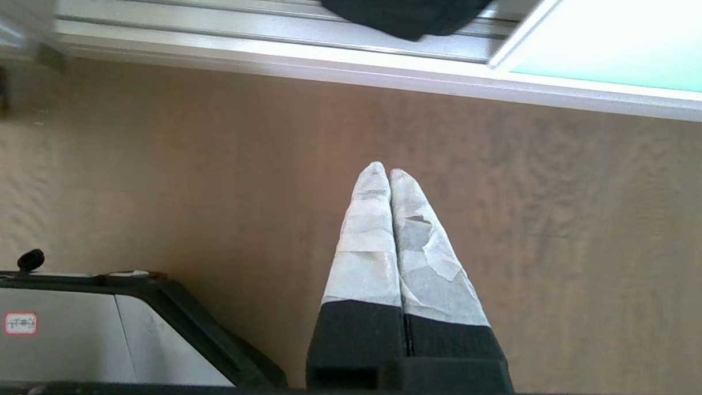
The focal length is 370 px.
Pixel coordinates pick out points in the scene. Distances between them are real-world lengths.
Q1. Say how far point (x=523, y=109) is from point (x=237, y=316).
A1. 57.7 centimetres

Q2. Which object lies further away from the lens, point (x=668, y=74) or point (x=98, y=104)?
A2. Point (x=98, y=104)

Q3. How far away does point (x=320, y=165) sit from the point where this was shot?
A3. 60.7 centimetres

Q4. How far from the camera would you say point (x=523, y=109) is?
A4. 60.6 centimetres

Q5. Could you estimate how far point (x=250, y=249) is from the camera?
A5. 60.4 centimetres

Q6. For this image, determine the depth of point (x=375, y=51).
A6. 54.2 centimetres

